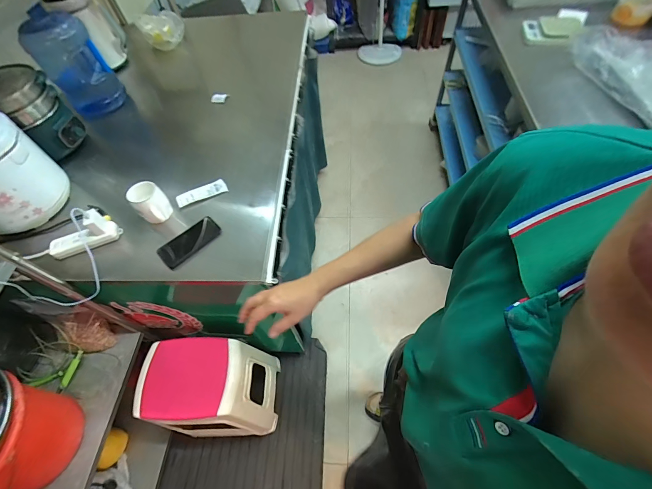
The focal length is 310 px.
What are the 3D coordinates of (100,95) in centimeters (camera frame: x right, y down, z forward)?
(-93.7, -62.2, 127.9)

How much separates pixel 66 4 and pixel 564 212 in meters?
1.884

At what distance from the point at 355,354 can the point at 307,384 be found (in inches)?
9.73

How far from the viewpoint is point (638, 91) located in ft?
2.902

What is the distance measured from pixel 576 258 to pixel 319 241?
1.549 meters

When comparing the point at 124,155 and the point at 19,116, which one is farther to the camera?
the point at 124,155

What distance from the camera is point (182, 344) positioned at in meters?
1.015

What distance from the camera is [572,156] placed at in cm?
22.0

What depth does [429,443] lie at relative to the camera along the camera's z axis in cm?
30.8

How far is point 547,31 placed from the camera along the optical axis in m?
1.162

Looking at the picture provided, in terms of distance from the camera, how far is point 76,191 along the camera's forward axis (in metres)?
1.051

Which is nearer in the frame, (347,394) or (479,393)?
(479,393)

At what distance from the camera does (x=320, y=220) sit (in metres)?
1.876

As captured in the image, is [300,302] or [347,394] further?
[347,394]

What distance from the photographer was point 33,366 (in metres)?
1.041

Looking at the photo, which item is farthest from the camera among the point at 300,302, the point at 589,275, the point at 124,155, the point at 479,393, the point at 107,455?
the point at 124,155

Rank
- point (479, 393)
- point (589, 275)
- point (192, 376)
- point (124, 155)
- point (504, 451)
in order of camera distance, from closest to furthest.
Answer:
point (589, 275)
point (504, 451)
point (479, 393)
point (192, 376)
point (124, 155)

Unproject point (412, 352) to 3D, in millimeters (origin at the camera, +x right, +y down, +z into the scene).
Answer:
(129, 161, 458)

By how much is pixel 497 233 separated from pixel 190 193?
2.976 ft

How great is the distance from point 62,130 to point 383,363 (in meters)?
1.547

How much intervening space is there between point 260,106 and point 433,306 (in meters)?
1.203

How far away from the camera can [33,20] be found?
1.048 m

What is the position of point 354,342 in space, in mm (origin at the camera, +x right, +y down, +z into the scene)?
(134, 458, 1444)
